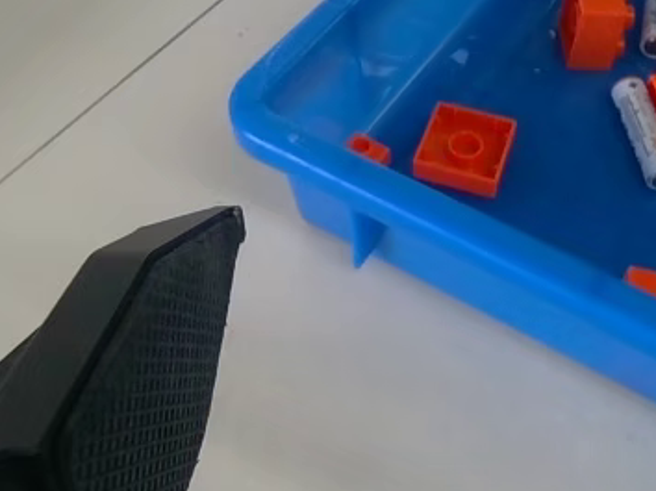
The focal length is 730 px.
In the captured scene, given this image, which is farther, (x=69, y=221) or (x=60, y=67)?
(x=60, y=67)

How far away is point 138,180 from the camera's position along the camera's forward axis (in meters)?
0.27

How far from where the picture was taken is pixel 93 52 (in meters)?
0.30

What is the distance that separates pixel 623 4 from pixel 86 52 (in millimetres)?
214

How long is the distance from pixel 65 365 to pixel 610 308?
0.434 feet

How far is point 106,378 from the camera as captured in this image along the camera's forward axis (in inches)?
2.67

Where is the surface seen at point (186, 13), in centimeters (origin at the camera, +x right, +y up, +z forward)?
(-6.0, 9.9, 31.5)

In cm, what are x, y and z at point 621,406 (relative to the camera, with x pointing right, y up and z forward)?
(8.6, -4.8, 21.0)

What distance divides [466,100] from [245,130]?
0.11m

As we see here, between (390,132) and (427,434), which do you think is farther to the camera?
(390,132)

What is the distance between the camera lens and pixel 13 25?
0.32 metres

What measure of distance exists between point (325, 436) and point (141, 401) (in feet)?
0.48

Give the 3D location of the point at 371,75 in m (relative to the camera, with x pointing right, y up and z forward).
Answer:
(0.015, 0.060, 0.253)

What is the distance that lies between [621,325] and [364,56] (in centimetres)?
12.7

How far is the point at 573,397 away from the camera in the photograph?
0.21 meters

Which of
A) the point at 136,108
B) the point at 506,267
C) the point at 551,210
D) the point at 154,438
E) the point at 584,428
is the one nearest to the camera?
the point at 154,438

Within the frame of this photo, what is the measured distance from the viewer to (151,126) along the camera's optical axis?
0.919 feet

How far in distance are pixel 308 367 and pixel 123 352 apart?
0.16 m

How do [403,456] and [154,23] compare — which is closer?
[403,456]

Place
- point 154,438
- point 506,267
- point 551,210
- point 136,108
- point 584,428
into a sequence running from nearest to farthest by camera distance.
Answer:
point 154,438, point 506,267, point 584,428, point 551,210, point 136,108

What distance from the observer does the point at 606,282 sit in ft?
0.55

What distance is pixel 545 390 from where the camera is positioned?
0.706 feet

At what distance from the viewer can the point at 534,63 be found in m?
0.28
